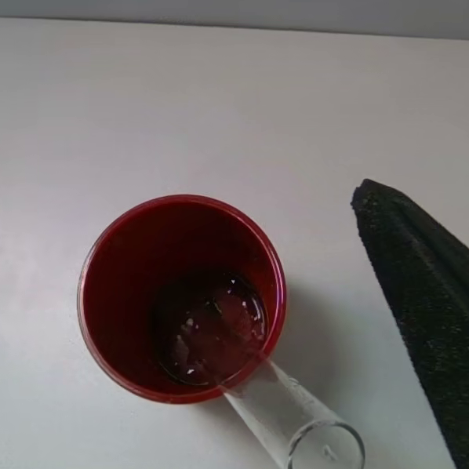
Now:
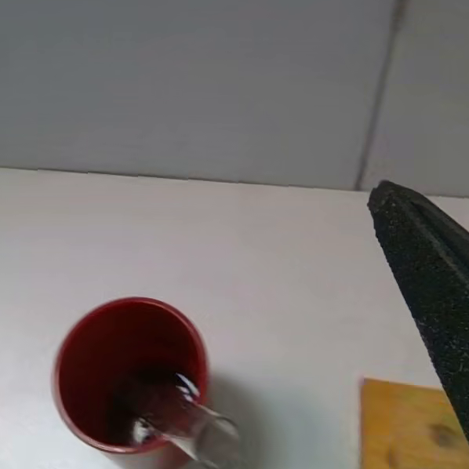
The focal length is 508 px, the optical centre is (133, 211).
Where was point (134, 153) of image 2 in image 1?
out of view
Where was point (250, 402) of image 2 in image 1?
[321, 316]
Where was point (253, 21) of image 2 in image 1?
out of view
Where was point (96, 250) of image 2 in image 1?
[131, 124]
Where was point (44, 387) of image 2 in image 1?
[72, 288]
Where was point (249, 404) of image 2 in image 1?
[319, 318]
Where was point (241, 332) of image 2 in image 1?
[313, 229]
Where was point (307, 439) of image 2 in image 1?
[391, 363]
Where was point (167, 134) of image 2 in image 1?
out of view
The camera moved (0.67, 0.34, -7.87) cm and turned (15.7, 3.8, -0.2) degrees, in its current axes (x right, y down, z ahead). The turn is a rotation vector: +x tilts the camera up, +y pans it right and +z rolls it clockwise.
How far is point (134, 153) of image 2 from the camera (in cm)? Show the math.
In image 1: out of view, so can't triangulate
Depth ≈ 44.0 cm
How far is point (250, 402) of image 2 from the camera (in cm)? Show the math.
In image 1: (321, 316)
Lens distortion: small
Corrected for the turn = (321, 316) rotated by (-15.7, -3.8, 0.2) degrees = (300, 470)
Shift in y = 470 − 402 = 68 px
Pixels from centre = 470 − 211 = 259 px
Depth = (focal length × move down − pixels from centre × move ahead) / shift = (508 × 0.34 − 259 × (-7.87)) / 68 = (172.72 − (-2038.33)) / 68 = 2211.05 / 68 = 32.5 cm
